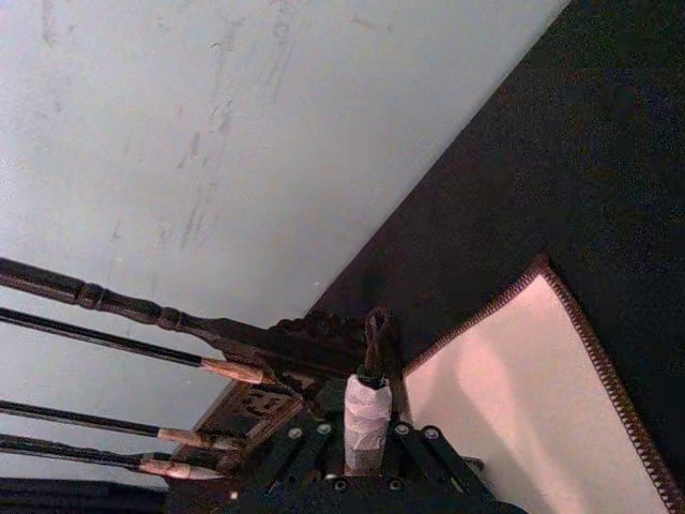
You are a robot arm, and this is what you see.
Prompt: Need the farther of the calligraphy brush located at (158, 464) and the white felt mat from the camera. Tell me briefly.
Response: The more distant is the calligraphy brush.

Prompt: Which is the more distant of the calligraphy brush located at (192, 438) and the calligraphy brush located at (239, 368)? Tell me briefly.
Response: Looks like the calligraphy brush located at (192, 438).

